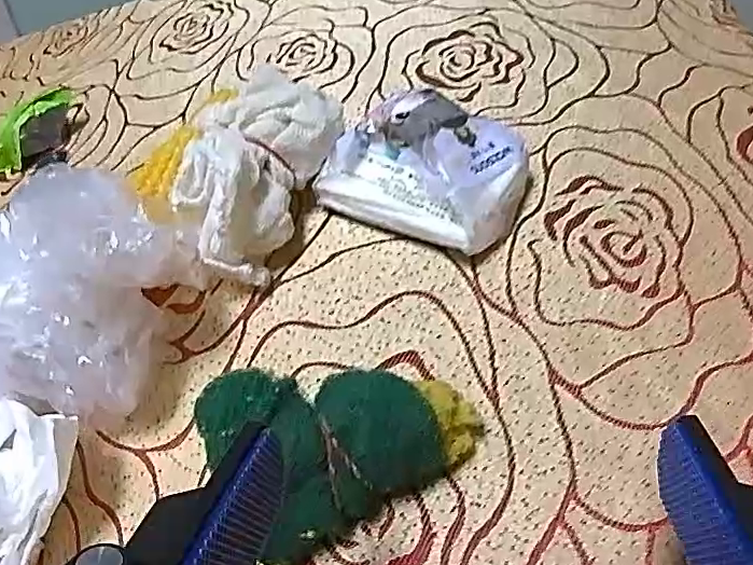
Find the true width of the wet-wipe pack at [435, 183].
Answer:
~7.1 cm
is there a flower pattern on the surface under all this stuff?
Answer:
yes, it's covered in a rose pattern.
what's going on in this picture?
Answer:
a gripper with blue ridged fingers is over a rose-patterned cloth scattered with a green bundle, a white bundle, a plastic-wrapped pack and some crumpled clear plastic.
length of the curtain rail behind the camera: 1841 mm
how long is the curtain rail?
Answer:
the curtain rail is 1841 mm long.
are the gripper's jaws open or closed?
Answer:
wide open
